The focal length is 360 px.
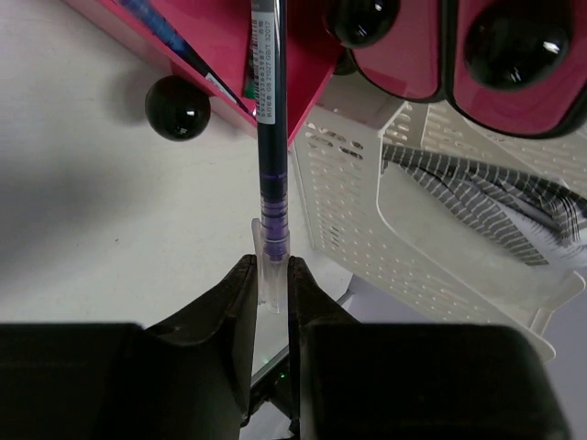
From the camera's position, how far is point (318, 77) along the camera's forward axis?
0.238 meters

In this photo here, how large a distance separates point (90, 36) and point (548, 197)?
323 mm

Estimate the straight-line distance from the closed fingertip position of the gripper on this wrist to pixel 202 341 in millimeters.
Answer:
93

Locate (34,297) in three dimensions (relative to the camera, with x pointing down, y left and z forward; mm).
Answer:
(40, 137, 194)

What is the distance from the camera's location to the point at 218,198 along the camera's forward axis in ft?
0.924

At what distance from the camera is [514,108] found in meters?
0.169

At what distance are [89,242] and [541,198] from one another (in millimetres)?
326

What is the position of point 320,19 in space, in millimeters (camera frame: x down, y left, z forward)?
(-128, -21, 224)

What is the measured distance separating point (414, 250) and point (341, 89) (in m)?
0.159

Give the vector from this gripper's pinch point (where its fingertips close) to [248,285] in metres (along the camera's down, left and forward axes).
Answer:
(0.002, 0.006, -0.042)

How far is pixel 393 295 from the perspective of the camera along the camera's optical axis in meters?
0.428

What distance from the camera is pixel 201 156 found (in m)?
0.245

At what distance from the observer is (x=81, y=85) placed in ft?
0.531

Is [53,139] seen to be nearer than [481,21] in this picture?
No

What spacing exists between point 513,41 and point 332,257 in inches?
14.63

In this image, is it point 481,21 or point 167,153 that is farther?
point 167,153

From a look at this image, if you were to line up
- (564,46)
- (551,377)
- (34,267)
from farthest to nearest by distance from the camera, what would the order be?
(551,377) > (34,267) > (564,46)

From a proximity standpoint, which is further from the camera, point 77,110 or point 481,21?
point 77,110

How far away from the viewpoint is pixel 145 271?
10.03 inches

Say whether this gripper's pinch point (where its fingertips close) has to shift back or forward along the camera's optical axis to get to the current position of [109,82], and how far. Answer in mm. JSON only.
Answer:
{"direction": "forward", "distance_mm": 22}

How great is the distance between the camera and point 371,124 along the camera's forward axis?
9.58 inches

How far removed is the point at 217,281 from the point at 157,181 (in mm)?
142

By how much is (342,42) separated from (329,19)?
1.0 cm

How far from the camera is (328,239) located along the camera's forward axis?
0.435 metres

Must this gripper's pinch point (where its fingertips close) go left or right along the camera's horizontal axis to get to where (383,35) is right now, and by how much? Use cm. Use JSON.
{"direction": "right", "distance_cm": 4.4}

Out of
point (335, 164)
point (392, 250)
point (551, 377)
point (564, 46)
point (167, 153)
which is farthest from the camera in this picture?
point (551, 377)

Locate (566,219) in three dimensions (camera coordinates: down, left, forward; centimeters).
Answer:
(-0.3, -21.8, 27.7)
